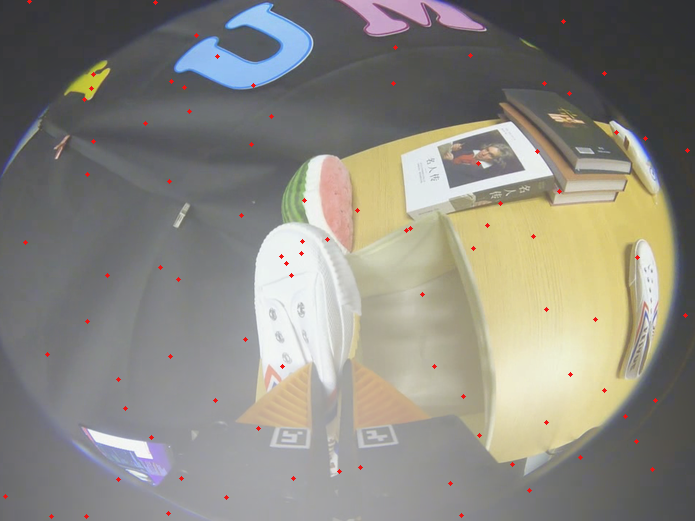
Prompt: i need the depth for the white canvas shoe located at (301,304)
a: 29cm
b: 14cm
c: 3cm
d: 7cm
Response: b

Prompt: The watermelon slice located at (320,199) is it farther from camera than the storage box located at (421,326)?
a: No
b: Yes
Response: b

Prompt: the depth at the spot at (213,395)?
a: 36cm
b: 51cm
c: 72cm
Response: c

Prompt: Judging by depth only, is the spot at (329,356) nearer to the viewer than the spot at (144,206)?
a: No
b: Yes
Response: b

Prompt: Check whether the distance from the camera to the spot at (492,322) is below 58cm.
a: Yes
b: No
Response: a

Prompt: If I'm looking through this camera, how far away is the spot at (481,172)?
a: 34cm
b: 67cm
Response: a

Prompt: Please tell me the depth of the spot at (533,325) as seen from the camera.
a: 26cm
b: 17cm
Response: a

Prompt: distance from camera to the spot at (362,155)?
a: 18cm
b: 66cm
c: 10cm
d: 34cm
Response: b

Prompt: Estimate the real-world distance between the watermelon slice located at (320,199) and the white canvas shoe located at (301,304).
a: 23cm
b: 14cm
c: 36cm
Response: c

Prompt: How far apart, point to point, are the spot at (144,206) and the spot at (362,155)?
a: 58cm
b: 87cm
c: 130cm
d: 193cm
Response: b

